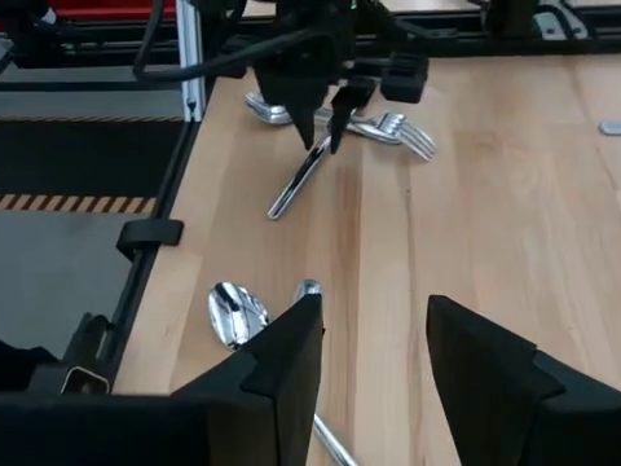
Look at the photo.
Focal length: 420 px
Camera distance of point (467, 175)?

~398mm.

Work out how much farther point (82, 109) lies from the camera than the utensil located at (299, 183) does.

~1458mm.

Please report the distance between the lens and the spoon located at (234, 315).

~323mm.

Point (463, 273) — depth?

~341mm.

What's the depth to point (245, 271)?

~369mm.

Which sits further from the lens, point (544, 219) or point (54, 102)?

Point (54, 102).

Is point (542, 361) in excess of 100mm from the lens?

No.

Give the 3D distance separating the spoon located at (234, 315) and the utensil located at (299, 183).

~151mm.

